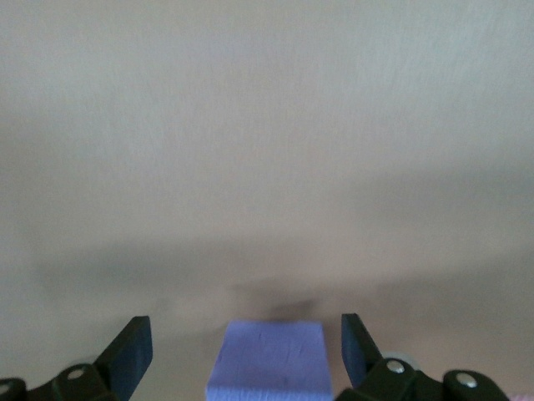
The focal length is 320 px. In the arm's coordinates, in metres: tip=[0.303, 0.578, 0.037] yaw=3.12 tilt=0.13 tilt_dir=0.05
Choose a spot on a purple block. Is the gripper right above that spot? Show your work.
Purple block: pixel (269, 361)
Spot straight below the gripper: (260, 285)
Offset right in the image ~ 0.012 m
Offset up in the image ~ -0.020 m
Image right, in the arm's axes = (cos(yaw), sin(yaw)) = (cos(3.12), sin(3.12)) = (-1.000, 0.022)
Image up, in the arm's axes = (-sin(yaw), cos(yaw)) = (-0.022, -1.000)
Move = offset right * image right + offset up * image up = 0.012 * (-1.000, 0.022) + (-0.020) * (-0.022, -1.000) = (-0.012, 0.020) m
New position = tip + move = (0.303, 0.578) + (-0.012, 0.020) = (0.291, 0.598) m
Distance to move = sqrt((-0.012)**2 + 0.020**2) = 0.023 m
Lined up (within 0.02 m)? 0.023 >= 0.02, so no
